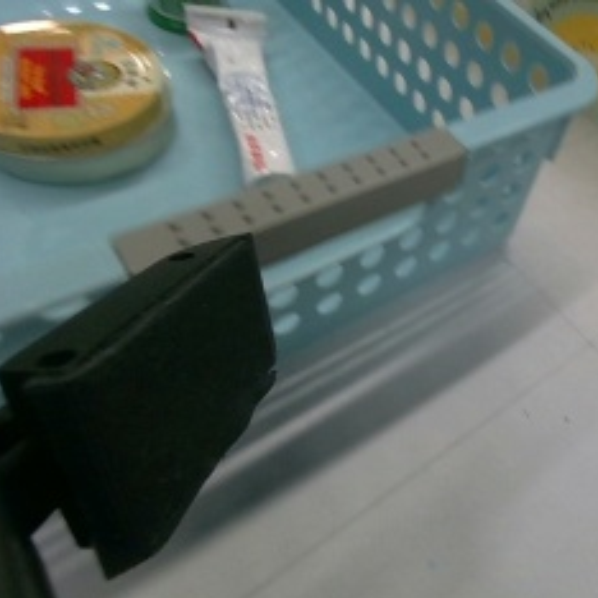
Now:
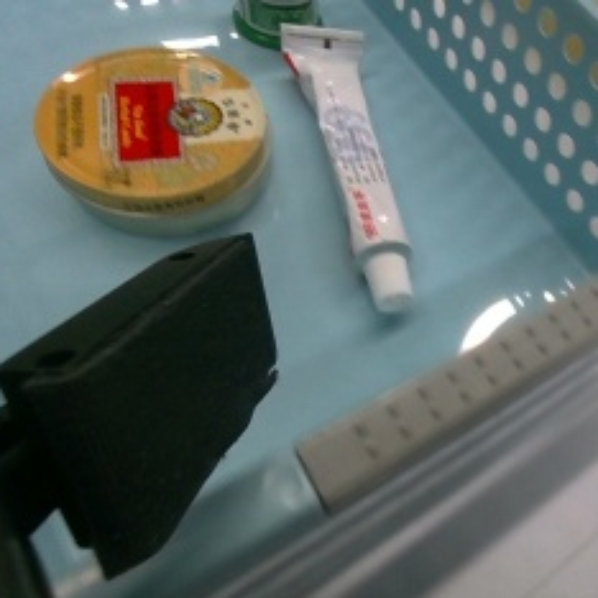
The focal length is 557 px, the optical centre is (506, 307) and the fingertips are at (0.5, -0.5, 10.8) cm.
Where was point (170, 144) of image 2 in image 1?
[68, 96]
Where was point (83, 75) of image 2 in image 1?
out of view
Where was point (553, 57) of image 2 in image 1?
out of view
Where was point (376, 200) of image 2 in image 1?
[268, 141]
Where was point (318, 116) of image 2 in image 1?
[218, 79]
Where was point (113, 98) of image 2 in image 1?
[15, 60]
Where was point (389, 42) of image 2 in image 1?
[295, 27]
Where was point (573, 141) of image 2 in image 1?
[428, 63]
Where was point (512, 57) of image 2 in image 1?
[375, 1]
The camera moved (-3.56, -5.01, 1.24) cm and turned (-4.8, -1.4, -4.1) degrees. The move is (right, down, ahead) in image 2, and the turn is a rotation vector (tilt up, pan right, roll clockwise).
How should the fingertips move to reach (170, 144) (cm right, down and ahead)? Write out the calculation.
Match in image 1: (68, 96)
Lens distortion: small
Without the rotation = (68, 96) rotated by (4.8, 1.4, 4.1) degrees = (91, 14)
Disparity in y = 14 - 144 = -130 px
Pixels from centre = 14 - 307 = -293 px
Depth = (focal length * move down - pixels from centre * move ahead) / disparity = (557 * (-5.01) - (-293) * 1.24) / (-130) = (-2790.57 - (-363.32)) / (-130) = -2427.25 / (-130) = 18.7 cm
Right of the camera = (x - centre x) * depth / focal length = (170 - 506) * 18.7 / 557 = -11.3 cm
Down from the camera = (y - centre y) * depth / focal length = (144 - 307) * 18.7 / 557 = -5.5 cm
Offset = (right, down, depth) - fingertips = (-11.3, -5.5, 18.7) - (0.5, -0.5, 10.8) = (-11.8, -5.0, 7.9) cm
Between the fingers? no
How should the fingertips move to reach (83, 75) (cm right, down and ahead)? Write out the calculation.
Match in image 1: out of view, so can't triangulate
Depth by eye: about 19.0 cm
Right of the camera: about -14.6 cm
Down from the camera: about -8.0 cm
Offset = (right, down, depth) - fingertips = (-14.6, -8.0, 19.0) - (0.5, -0.5, 10.8) = (-15.1, -7.5, 8.2) cm
Between the fingers? no
